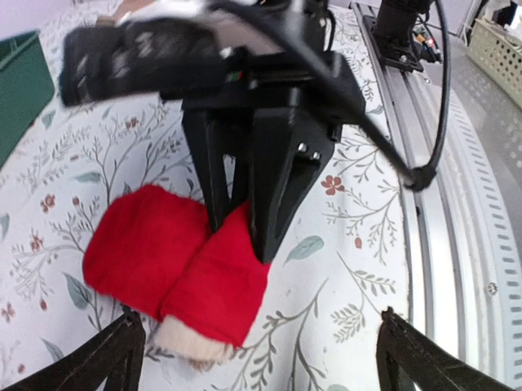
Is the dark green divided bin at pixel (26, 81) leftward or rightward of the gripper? left
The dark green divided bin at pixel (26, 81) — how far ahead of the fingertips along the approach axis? 6.8 inches
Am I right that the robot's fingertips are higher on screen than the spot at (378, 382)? yes
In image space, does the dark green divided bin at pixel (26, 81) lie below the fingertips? no
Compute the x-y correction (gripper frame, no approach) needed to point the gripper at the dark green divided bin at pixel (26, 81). left 9.7 inches, up 4.1 inches
